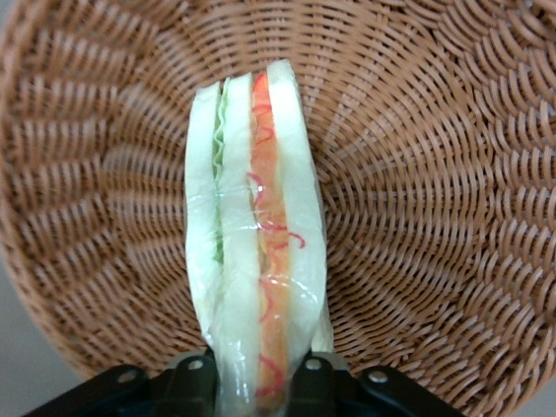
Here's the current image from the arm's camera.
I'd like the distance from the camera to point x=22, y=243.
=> Roughly 201 mm from the viewpoint.
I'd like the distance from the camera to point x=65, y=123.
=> Roughly 202 mm from the viewpoint.
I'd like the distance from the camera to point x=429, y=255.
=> Roughly 208 mm from the viewpoint.
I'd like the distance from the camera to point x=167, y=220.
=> Roughly 228 mm from the viewpoint.
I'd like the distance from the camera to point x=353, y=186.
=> Roughly 209 mm from the viewpoint.
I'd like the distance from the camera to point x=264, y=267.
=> Roughly 137 mm from the viewpoint.
